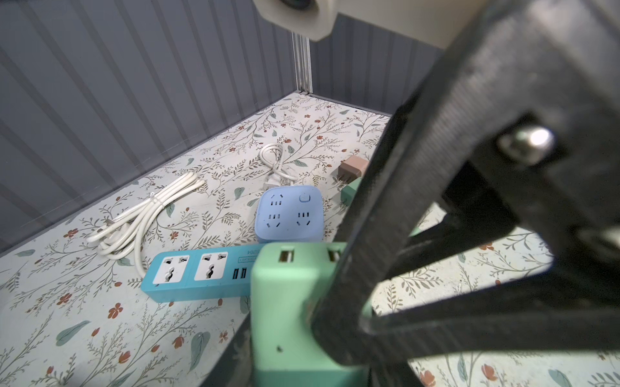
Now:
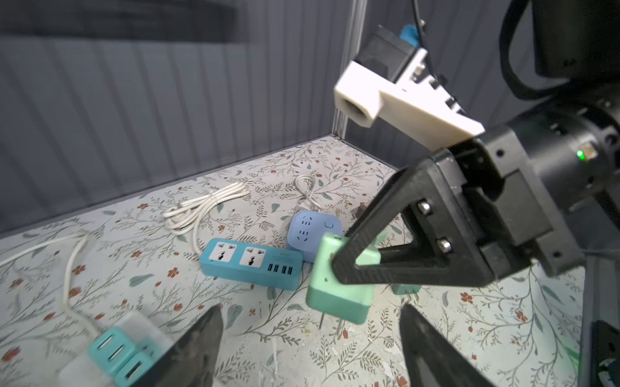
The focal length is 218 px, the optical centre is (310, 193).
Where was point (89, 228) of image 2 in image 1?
[1, 280]
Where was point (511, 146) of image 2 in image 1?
out of view
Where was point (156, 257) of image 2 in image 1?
[92, 296]
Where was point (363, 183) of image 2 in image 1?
[341, 137]
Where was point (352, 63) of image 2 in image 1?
moved
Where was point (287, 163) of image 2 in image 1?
[248, 135]
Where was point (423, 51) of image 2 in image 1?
out of view
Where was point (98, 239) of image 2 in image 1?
[13, 292]
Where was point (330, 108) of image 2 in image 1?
[288, 59]
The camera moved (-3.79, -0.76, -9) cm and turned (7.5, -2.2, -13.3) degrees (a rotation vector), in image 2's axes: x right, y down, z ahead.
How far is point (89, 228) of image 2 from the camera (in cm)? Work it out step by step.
In image 1: (1, 280)
Lens distortion: small
Without the rotation = (1, 280) rotated by (-7.5, 2.2, 13.3) degrees = (-1, 235)
Disparity in x = -1 - 89 = -90 px
Pixels from centre = -1 - 310 = -311 px
Depth = (focal length * move right - pixels from centre * move ahead) / disparity = (218 * (-3.79) - (-311) * (-9)) / (-90) = (-826.22 - 2799) / (-90) = -3625.22 / (-90) = 40.3 cm
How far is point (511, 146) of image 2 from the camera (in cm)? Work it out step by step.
In image 1: out of view, so can't triangulate
Estimated depth ≈ 9.2 cm
